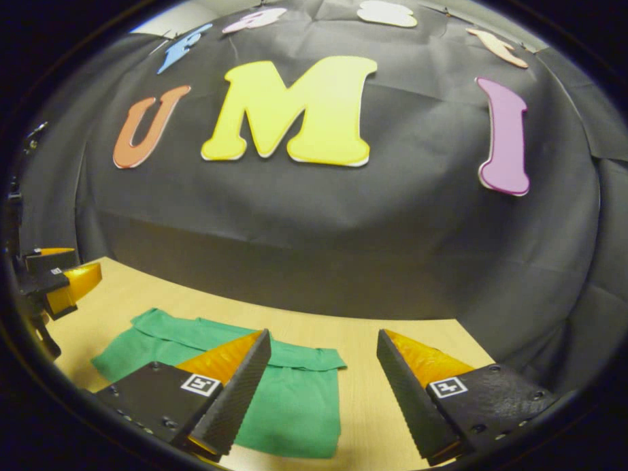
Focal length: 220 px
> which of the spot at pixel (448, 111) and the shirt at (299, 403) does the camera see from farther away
spot at pixel (448, 111)
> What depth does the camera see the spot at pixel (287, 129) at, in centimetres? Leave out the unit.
35.9
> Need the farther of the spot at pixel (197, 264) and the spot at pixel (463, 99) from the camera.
spot at pixel (197, 264)
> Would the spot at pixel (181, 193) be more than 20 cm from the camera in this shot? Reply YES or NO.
YES
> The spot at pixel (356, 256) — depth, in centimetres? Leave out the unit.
38.7
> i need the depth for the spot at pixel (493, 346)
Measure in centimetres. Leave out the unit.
35.1
